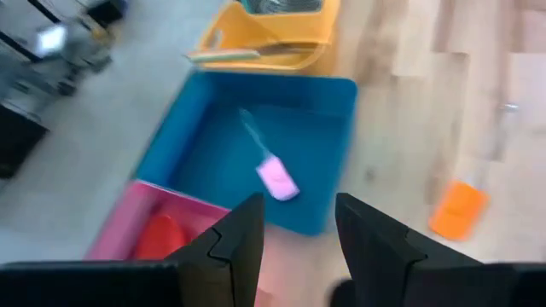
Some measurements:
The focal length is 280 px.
Query: Does aligning the hand with the red-headed spatula involve moving right? Write 1 for yes and 0 for no.
Result: 0
Query: Question for the scene: gripper goes 30 cm ahead in its facing direction — is the red-headed spatula still beyond it? Write 1 for yes and 0 for no.
Result: 0
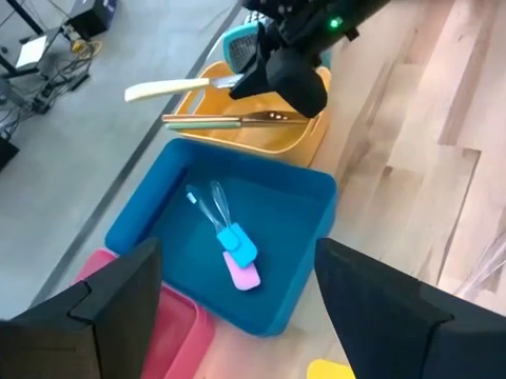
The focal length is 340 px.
Query: Question for the scene: gripper goes 55 cm ahead in its facing direction — is the copper-coloured utensil at (227, 120) still beyond it? Write 1 for yes and 0 for no.
Result: 0
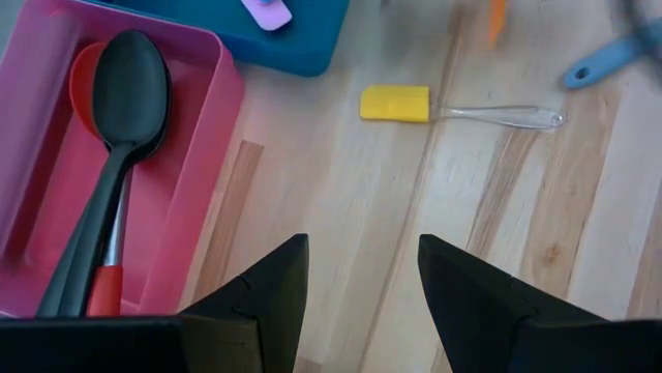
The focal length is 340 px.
Query: Question for the scene: gripper goes 40 cm ahead in its facing direction — is the yellow spatula at (394, 104) still beyond it? Write 1 for yes and 0 for no.
Result: 0
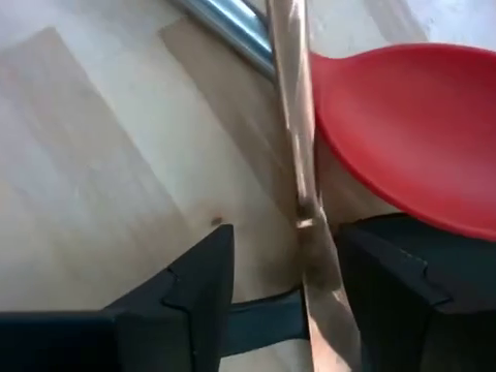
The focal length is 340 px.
Query: Question for the scene: gripper goes 3 cm ahead in its facing direction — is the thin pale handle at (300, 155) still beyond it? Write 1 for yes and 0 for no.
Result: 0
